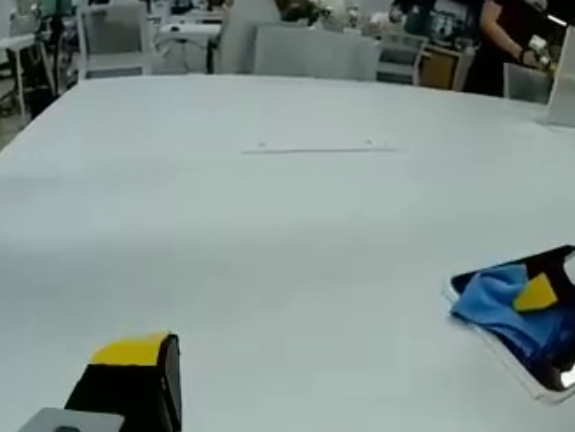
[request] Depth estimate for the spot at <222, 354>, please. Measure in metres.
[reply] 0.270
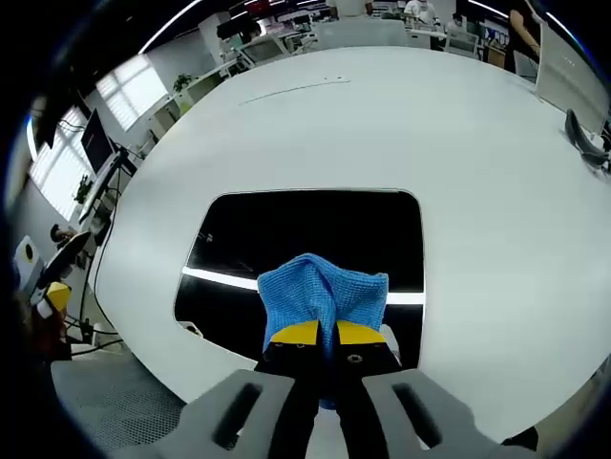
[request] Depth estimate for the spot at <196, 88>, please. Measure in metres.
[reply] 2.600
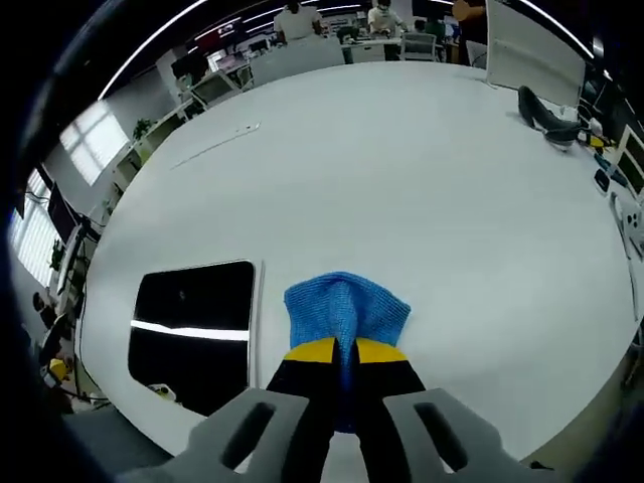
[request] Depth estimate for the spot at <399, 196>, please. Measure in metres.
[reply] 0.208
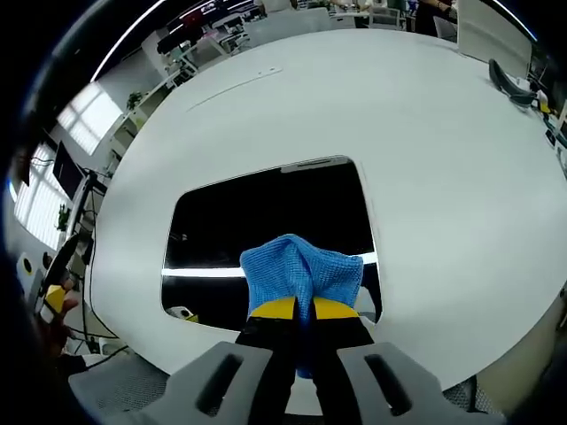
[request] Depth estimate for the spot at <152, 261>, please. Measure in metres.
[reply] 0.200
